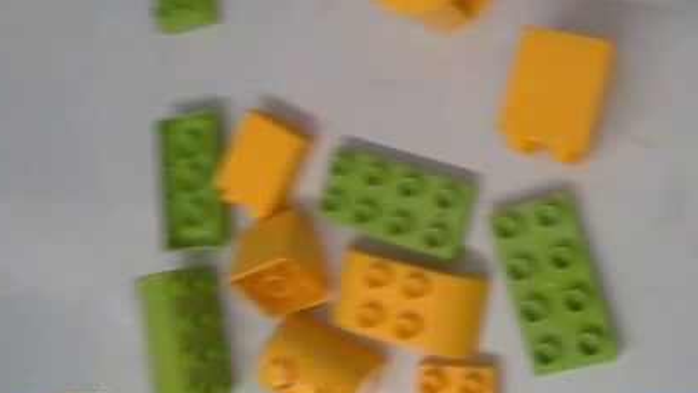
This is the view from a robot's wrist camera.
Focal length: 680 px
The arm must reach the orange block at (x=559, y=78), starting from the green lego at (x=183, y=319); which direction across the image is that, left or right?
a: right b: left
a
If someone viewed this photo upside down, would the green lego at (x=183, y=319) look higher than the green brick at (x=538, y=233) to them?
a: yes b: no
a
With image rows numbered from the top starting at zero, is the row number of the orange block at (x=559, y=78) smaller than that of the green lego at (x=183, y=319)?
a: no b: yes
b
When the green lego at (x=183, y=319) is spotted after the green brick at (x=538, y=233) during a straight side-to-side glance across the photo, toward which side, left or right, is the glance moving?
a: left b: right
a
When a scanner sweeps this picture from top to bottom, does it reach the orange block at (x=559, y=78) earlier than the green brick at (x=538, y=233)?
a: yes b: no
a
